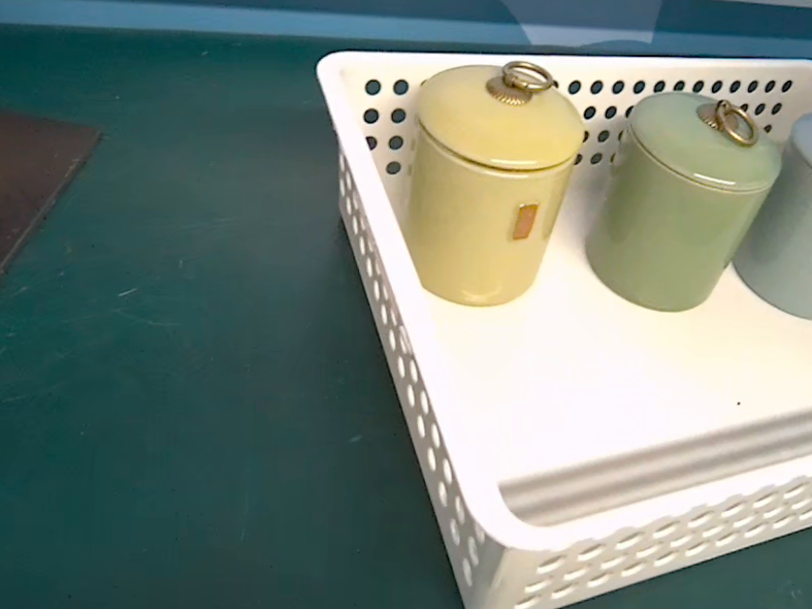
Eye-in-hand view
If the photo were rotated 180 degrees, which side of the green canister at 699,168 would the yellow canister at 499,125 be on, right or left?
Right
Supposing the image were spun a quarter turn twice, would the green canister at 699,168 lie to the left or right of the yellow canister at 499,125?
Left
